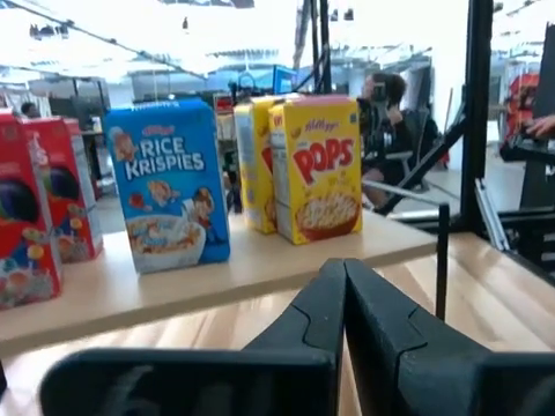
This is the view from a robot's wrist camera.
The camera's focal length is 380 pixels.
Input: Which is farther from the spot the photo was taken from, point (42, 24) or point (193, 215)?
Output: Point (42, 24).
Input: For this photo, is point (179, 292) or point (116, 52) closer to the camera?
Output: Point (179, 292).
Input: Find the distance between point (57, 309) and the camera. Use millimeters.
Output: 253 mm.
Input: Which one is more in the foreground, point (10, 139) or point (301, 326)?
Output: Point (301, 326).
Input: What's the 3D distance point (179, 292) to point (42, 24) (millimeters)?
Output: 5062 mm.
